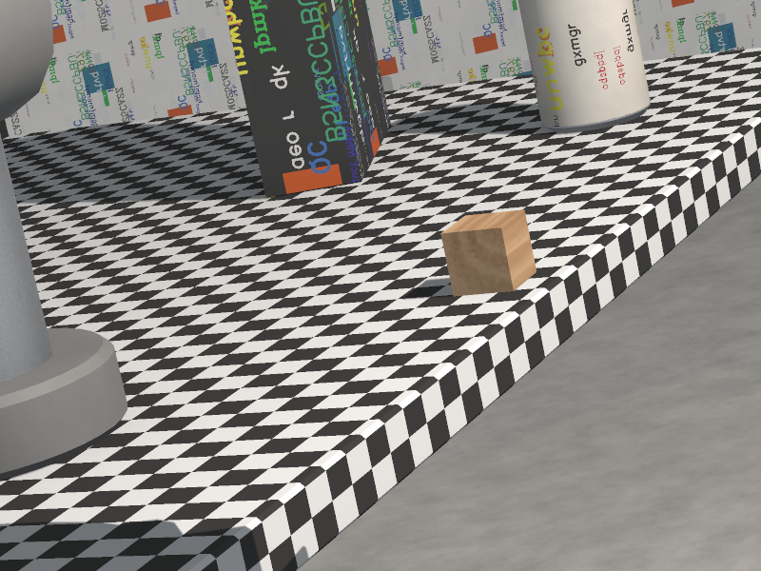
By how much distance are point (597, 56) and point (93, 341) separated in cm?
49.7

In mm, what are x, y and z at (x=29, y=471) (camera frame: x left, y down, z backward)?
(148, 78, -1153)

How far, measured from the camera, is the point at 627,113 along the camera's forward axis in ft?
5.298

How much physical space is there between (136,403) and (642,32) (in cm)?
359.9

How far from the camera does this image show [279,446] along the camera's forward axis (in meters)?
1.115

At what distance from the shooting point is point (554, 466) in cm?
311.4

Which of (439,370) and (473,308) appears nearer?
(439,370)

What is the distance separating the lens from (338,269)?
1.400m

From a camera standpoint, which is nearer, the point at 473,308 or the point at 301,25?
the point at 473,308

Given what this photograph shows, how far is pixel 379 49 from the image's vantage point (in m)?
4.654

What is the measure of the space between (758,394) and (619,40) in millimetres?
1666

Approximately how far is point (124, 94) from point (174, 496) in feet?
11.608

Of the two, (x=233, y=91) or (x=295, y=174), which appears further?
(x=233, y=91)

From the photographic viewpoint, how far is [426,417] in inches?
45.58

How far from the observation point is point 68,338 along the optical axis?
1220mm

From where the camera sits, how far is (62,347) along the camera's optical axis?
3.953 ft

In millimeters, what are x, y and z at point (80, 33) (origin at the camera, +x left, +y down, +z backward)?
(496, -416, -4542)
